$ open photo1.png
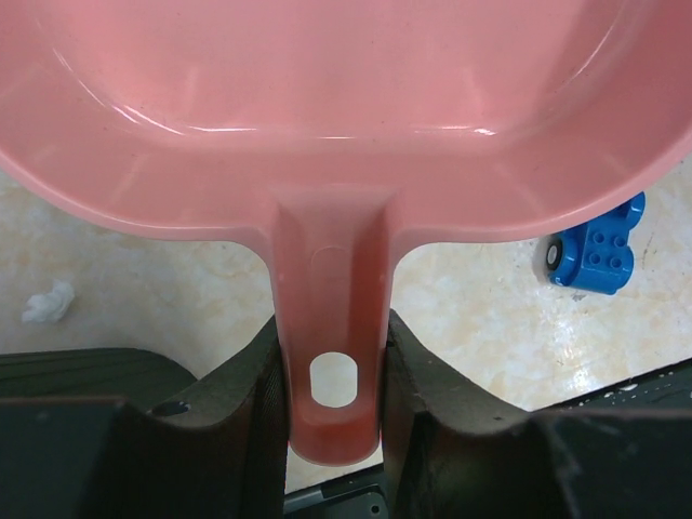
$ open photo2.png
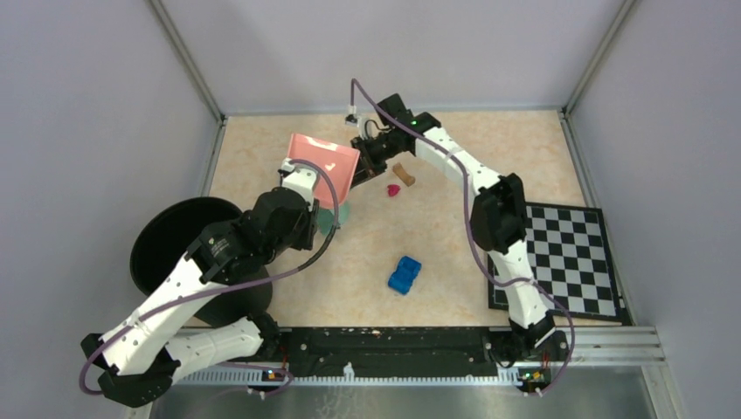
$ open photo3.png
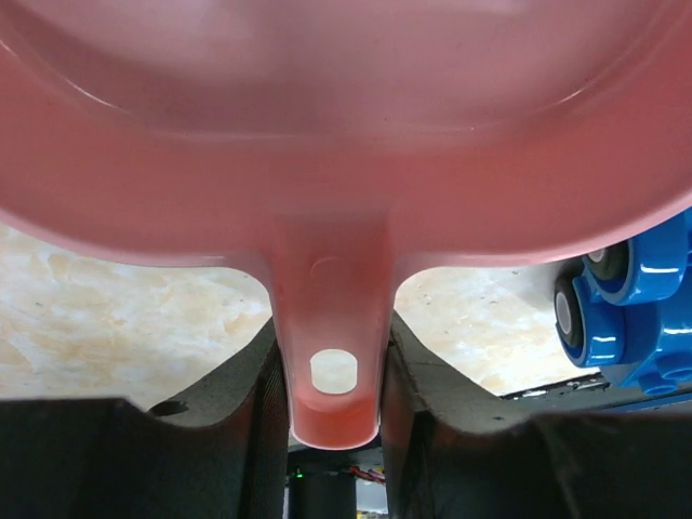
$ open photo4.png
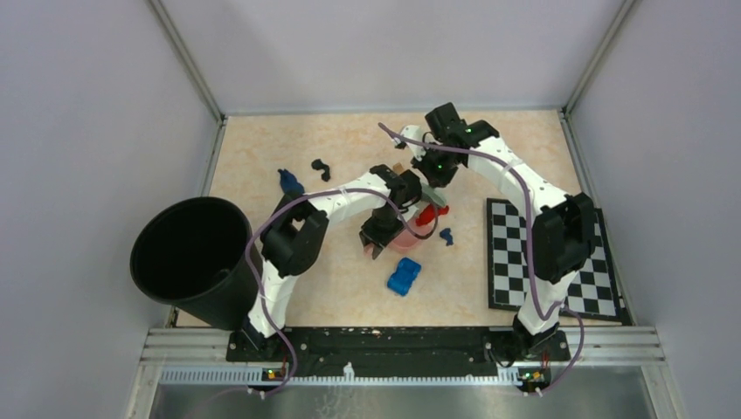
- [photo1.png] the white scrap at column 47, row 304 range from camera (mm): 385
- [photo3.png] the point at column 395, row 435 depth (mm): 94
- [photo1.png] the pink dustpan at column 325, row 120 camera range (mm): 112
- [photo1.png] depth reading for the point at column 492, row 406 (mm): 79
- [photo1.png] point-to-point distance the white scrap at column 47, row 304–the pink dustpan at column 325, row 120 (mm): 374
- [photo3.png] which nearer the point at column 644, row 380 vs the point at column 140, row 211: point at column 140, row 211
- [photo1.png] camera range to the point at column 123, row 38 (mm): 103
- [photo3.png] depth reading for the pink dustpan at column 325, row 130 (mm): 105
